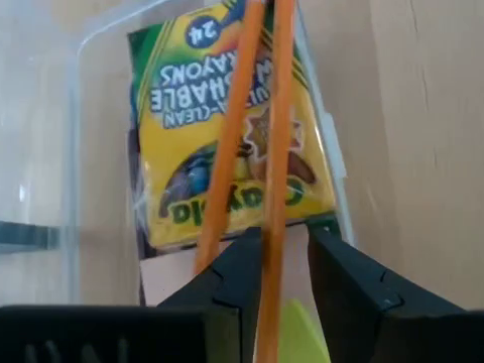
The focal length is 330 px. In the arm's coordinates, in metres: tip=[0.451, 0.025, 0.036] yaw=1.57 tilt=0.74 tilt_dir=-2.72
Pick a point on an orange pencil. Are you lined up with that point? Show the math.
Orange pencil: at (220, 191)
Where the gripper would land if lowered vertically: (278, 241)
Gap right in the picture ~ -0.019 m
Gap up in the picture ~ 0.018 m
Picture right, in the arm's axes = (cos(yaw), sin(yaw)) = (cos(1.57), sin(1.57)) = (0.001, 1.000)
Picture up, in the arm's axes = (-sin(yaw), cos(yaw)) = (-1.000, 0.001)
Move = gap right * picture right + gap up * picture up = -0.019 * (0.001, 1.000) + 0.018 * (-1.000, 0.001) = (-0.018, -0.019) m
Goal = tip + move = (0.451, 0.025) + (-0.018, -0.019) = (0.433, 0.006) m
Distance to move = sqrt((-0.018)**2 + (-0.019)**2) = 0.026 m
Lined up (within 0.02 m)? 0.026 >= 0.02, so no
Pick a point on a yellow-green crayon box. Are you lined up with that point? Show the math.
Yellow-green crayon box: at (185, 138)
Where the gripper would land if lowered vertically: (278, 241)
Gap right in the picture ~ -0.036 m
Gap up in the picture ~ 0.041 m
Picture right, in the arm's axes = (cos(yaw), sin(yaw)) = (cos(1.57), sin(1.57)) = (0.001, 1.000)
Picture up, in the arm's axes = (-sin(yaw), cos(yaw)) = (-1.000, 0.001)
Move = gap right * picture right + gap up * picture up = -0.036 * (0.001, 1.000) + 0.041 * (-1.000, 0.001) = (-0.041, -0.036) m
Goal = tip + move = (0.451, 0.025) + (-0.041, -0.036) = (0.410, -0.011) m
Distance to move = sqrt((-0.041)**2 + (-0.036)**2) = 0.055 m
Lined up (within 0.02 m)? 0.055 >= 0.02, so no
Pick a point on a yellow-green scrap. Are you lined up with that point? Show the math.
Yellow-green scrap: at (304, 328)
Where the gripper would land if lowered vertically: (278, 241)
Gap right in the picture ~ 0.006 m
Gap up in the picture ~ -0.028 m
Picture right, in the arm's axes = (cos(yaw), sin(yaw)) = (cos(1.57), sin(1.57)) = (0.001, 1.000)
Picture up, in the arm's axes = (-sin(yaw), cos(yaw)) = (-1.000, 0.001)
Move = gap right * picture right + gap up * picture up = 0.006 * (0.001, 1.000) + (-0.028) * (-1.000, 0.001) = (0.028, 0.006) m
Goal = tip + move = (0.451, 0.025) + (0.028, 0.006) = (0.479, 0.031) m
Distance to move = sqrt(0.028**2 + 0.006**2) = 0.029 m
Lined up (within 0.02 m)? 0.029 >= 0.02, so no
